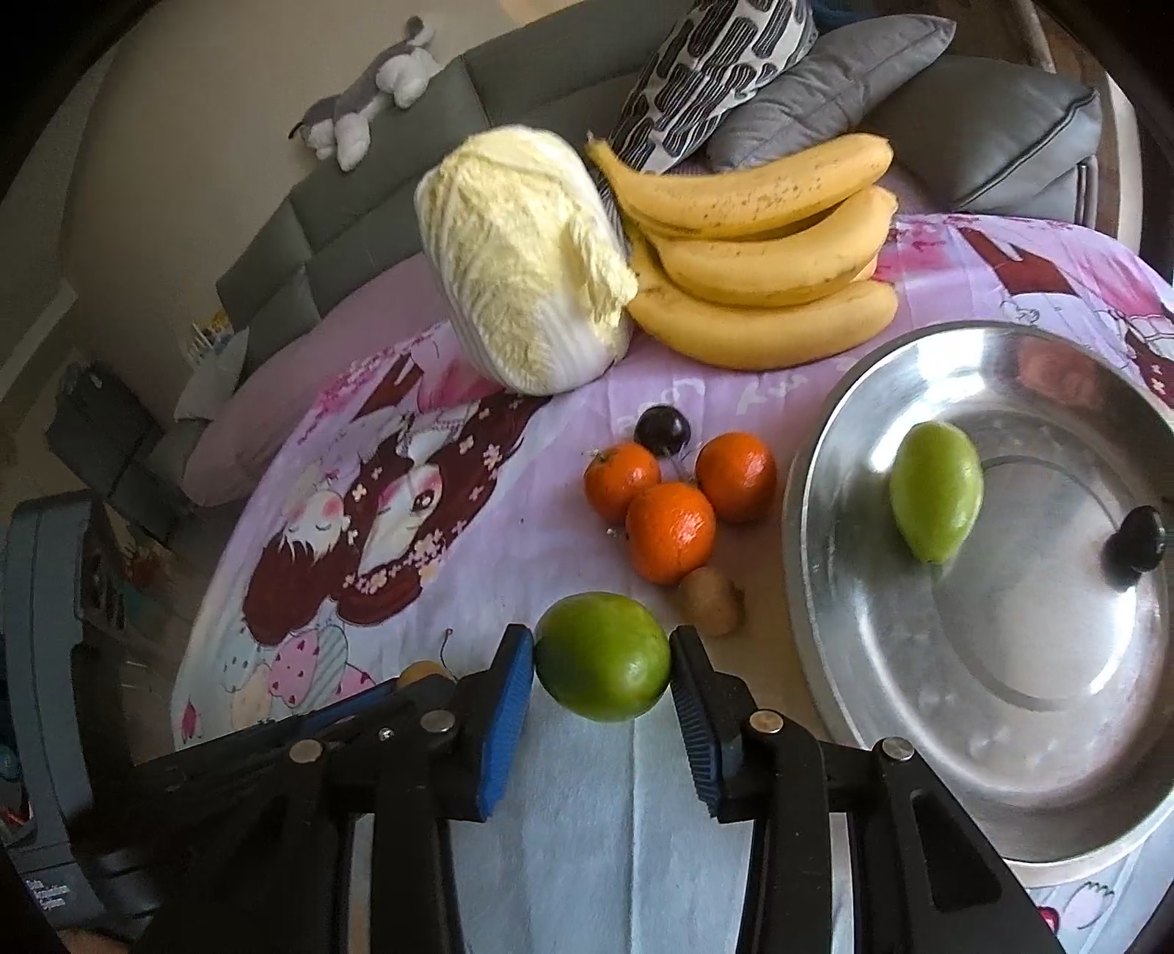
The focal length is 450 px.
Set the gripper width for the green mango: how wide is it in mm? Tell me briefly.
Close to 35 millimeters.
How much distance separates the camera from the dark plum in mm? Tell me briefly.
Depth: 217 millimeters.
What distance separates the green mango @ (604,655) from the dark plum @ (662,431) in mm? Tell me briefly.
I get 141 millimeters.
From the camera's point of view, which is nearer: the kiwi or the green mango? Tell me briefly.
I'd say the green mango.
